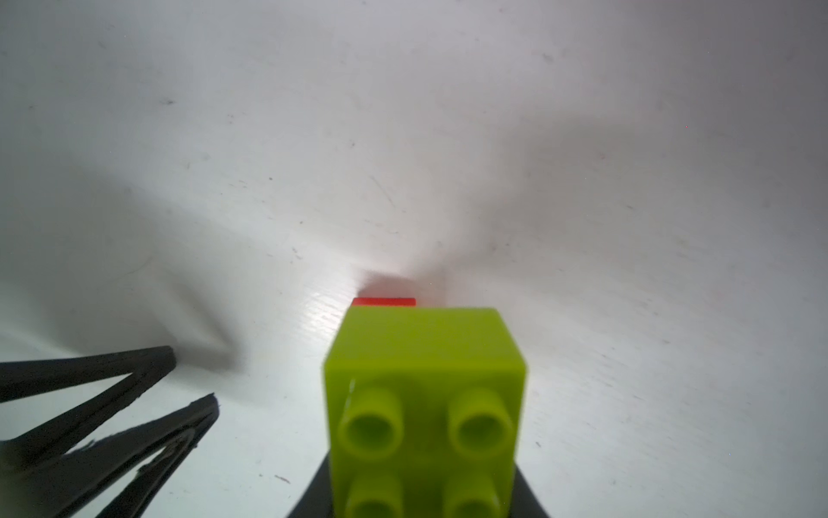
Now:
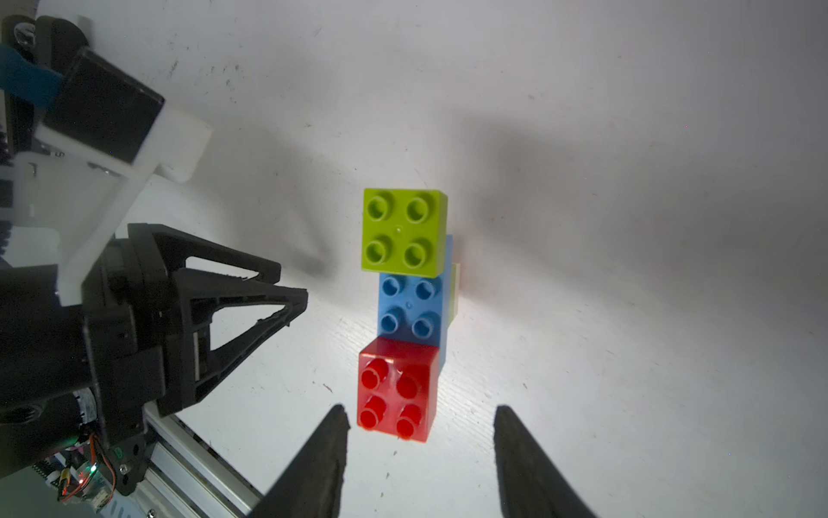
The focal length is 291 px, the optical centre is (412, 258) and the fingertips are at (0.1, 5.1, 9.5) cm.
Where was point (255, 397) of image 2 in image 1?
[179, 501]
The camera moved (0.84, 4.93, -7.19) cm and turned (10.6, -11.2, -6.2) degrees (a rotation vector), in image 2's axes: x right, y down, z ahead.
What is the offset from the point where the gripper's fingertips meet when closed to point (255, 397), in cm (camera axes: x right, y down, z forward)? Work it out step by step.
Match in image 1: (179, 501)
Lens distortion: small
With the camera's turn undone = (179, 501) rotated by (-10.6, 11.2, 6.2) degrees = (204, 536)
Shift in y = 536 - 397 = 139 px
Pixels from centre = 536 - 258 = 278 px
Depth = (focal length × move down - pixels from centre × move ahead) / shift = (291 × 4.93 - 278 × (-7.19)) / 139 = (1434.63 - (-1998.82)) / 139 = 3433.45 / 139 = 24.7 cm
Right of the camera ≈ -13.4 cm
Down from the camera ≈ 11.0 cm
Offset = (right, down, depth) - fingertips = (-13.4, 11.0, 24.7) - (0.1, 5.1, 9.5) = (-13.5, 5.9, 15.2) cm
Between the fingers? no
